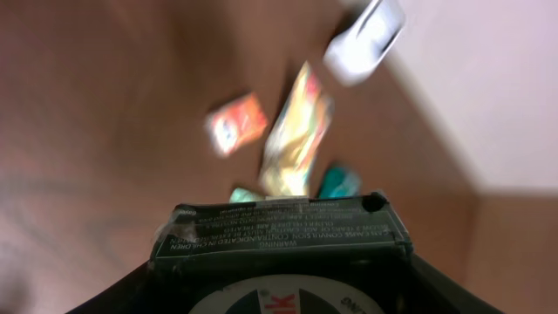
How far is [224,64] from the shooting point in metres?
0.40

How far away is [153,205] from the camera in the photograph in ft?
1.13

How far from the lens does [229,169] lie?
405 mm

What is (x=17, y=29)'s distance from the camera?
0.27 metres

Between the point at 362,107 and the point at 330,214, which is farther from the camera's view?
the point at 362,107

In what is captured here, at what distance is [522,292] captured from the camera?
0.77 m

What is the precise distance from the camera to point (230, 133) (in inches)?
14.94

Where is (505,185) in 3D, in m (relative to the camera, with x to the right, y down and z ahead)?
(0.720, 0.090, 0.900)

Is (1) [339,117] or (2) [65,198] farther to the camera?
(1) [339,117]

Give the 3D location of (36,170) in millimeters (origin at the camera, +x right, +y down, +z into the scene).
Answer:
(-245, 13, 279)

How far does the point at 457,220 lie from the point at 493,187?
22.2 cm

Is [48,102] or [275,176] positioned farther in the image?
[275,176]

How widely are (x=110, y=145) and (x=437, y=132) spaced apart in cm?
76.3

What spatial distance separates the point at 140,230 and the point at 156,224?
0.060 ft

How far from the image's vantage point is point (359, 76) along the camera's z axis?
1.753 feet

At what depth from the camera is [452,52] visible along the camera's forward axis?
1.871ft

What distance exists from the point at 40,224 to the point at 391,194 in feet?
1.99

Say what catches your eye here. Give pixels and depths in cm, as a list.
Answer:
- dark box [279,228]: 7.0 cm
